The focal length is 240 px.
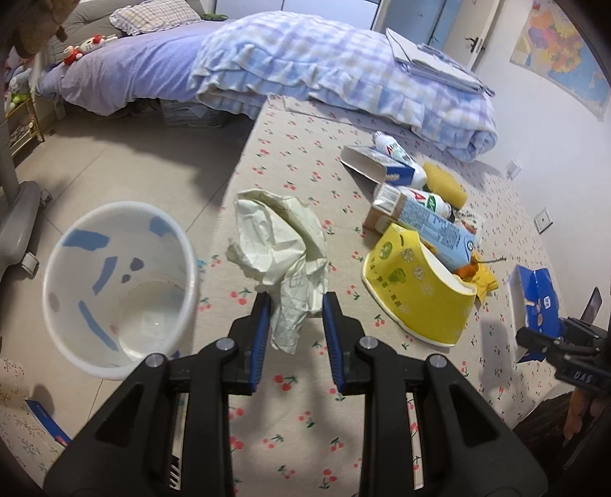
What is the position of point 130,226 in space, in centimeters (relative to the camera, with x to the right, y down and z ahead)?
(-19.6, -1.7, 22.9)

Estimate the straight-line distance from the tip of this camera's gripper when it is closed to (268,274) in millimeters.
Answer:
28

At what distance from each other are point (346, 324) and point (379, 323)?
121 mm

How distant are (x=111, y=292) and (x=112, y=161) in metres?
0.660

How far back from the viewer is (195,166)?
27.15 inches

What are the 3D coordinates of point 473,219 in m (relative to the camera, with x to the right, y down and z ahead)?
(0.270, -0.032, 0.282)

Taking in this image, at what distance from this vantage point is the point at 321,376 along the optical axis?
157 mm

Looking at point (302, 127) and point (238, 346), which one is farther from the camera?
point (302, 127)

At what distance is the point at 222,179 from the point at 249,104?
258 millimetres

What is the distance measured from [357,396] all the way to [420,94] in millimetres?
479

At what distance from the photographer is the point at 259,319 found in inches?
3.68

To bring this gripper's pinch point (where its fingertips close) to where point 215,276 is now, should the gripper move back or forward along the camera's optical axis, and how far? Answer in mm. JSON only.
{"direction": "forward", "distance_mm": 55}

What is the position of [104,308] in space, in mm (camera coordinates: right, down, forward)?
(-278, 99, 246)

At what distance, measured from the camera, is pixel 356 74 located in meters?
0.345

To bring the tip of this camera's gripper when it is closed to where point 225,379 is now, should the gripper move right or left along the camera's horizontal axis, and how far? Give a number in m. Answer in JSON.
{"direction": "left", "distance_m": 0.022}

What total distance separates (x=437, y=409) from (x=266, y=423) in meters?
0.132

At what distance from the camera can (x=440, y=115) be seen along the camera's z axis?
13.70 inches

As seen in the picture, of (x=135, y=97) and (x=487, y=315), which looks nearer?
(x=487, y=315)

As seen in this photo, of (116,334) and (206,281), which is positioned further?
(116,334)

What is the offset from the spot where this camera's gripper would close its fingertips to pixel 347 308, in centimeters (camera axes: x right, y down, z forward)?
(4.4, 2.4, 6.4)

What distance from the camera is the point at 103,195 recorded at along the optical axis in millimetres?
552

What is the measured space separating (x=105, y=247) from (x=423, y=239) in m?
0.367

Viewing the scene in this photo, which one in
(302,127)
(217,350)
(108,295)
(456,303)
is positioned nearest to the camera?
(217,350)

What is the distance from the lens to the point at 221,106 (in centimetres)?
50.5

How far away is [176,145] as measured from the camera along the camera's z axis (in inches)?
28.80

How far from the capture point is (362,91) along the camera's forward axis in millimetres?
353

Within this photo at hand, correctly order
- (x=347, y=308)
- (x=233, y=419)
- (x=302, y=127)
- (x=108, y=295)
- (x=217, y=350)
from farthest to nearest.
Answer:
(x=302, y=127) > (x=108, y=295) > (x=347, y=308) > (x=233, y=419) > (x=217, y=350)
